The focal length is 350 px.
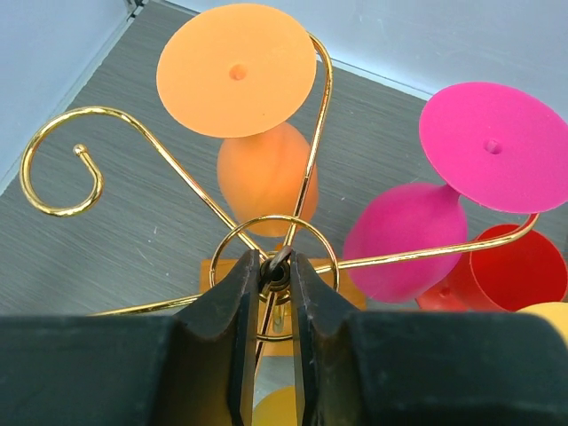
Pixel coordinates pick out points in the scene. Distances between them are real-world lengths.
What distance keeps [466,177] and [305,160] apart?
117 mm

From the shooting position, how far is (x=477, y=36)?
1.499ft

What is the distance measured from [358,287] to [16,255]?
1.595ft

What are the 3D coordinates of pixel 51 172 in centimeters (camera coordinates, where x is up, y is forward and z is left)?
(6.8, 53.2, 35.0)

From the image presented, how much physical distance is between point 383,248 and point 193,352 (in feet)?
0.71

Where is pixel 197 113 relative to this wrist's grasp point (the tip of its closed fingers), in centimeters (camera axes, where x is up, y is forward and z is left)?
(6.5, 0.9, 3.5)

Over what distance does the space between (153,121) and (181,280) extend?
0.26 metres

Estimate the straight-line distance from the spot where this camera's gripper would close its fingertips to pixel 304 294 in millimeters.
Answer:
56

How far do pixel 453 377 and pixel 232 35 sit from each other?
17.6 cm

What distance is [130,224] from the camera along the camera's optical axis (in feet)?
1.65

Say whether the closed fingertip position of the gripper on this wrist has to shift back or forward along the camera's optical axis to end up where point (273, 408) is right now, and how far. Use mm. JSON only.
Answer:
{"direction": "forward", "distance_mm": 80}

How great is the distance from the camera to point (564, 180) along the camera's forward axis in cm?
15.6

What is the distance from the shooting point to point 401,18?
0.48 m

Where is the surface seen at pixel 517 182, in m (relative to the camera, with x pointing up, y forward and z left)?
(0.016, 0.155, -0.108)

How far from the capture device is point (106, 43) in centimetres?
62.4

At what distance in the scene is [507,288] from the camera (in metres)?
0.35

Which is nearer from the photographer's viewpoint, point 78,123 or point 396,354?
point 396,354

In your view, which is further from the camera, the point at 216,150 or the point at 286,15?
the point at 216,150

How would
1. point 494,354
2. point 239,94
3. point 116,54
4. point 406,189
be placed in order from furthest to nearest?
point 116,54 → point 406,189 → point 239,94 → point 494,354

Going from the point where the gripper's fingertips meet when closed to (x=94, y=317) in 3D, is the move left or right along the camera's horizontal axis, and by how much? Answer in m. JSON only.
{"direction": "left", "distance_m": 0.016}

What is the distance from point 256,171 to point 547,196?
15.7cm

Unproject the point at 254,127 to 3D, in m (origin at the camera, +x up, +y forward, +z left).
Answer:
(0.040, 0.155, 0.011)

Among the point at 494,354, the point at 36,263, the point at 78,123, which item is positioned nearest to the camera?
the point at 494,354

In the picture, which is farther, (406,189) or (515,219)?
(515,219)

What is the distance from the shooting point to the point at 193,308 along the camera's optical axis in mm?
86

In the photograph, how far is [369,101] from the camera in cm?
55.5

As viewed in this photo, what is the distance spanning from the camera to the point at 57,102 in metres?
0.59
